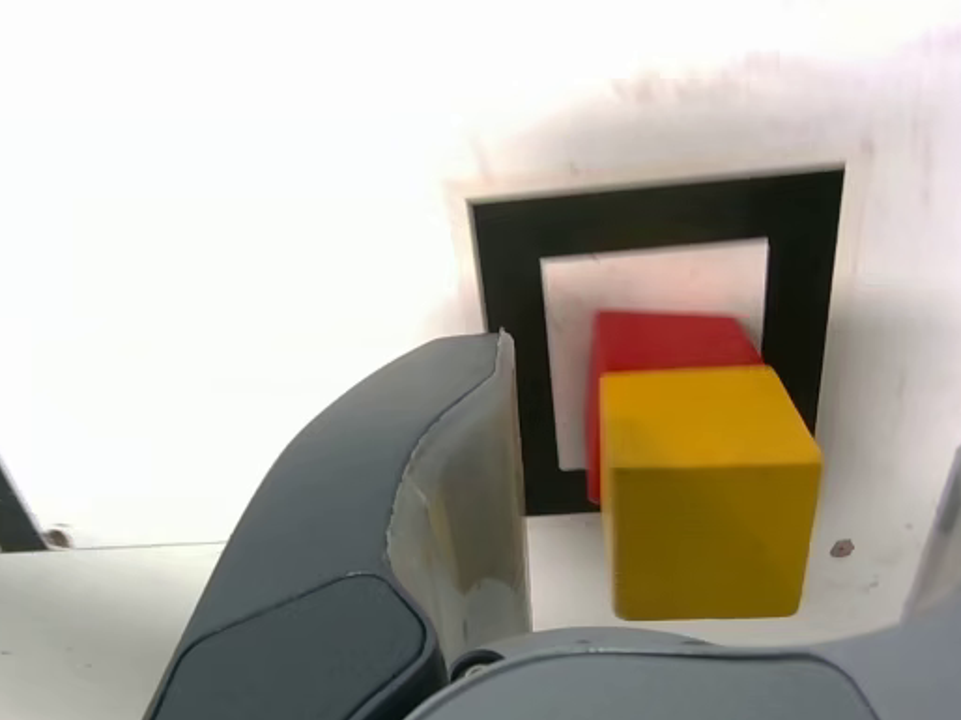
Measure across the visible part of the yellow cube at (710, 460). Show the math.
Actual size ≈ 5.7 cm
Endpoints: (708, 366), (714, 618)
Apparent size = √((714 − 708)² + (618 − 366)²) = 252 px
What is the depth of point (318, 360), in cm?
21.9
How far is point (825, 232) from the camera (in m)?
0.193
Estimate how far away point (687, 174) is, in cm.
18.8
